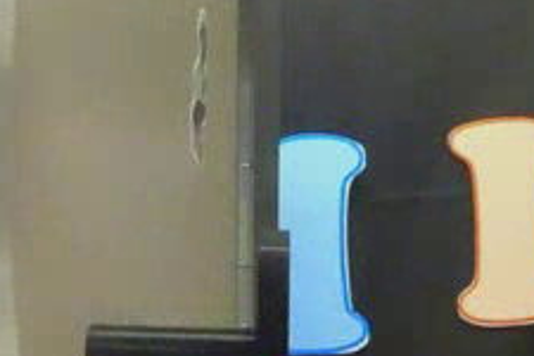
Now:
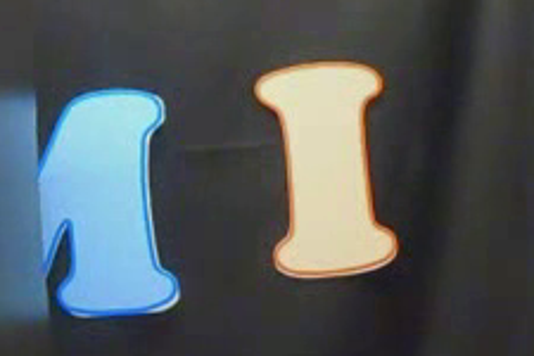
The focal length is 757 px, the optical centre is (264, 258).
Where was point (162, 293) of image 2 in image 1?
[354, 335]
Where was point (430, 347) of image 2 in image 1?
out of view
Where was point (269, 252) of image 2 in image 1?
[453, 300]
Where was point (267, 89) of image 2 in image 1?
[459, 140]
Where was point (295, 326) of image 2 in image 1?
out of view
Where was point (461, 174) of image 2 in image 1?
out of view
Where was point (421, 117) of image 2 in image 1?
out of view
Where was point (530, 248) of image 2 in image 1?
out of view
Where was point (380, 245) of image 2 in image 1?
out of view
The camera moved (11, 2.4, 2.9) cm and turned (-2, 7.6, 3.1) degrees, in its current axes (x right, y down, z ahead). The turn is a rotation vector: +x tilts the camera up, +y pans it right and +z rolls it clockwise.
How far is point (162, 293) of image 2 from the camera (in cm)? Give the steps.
In image 1: (354, 335)
Lens distortion: too large to triangulate
Depth ≈ 90.0 cm
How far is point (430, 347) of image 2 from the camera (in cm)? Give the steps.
In image 1: out of view, so can't triangulate
Depth ≈ 100.4 cm
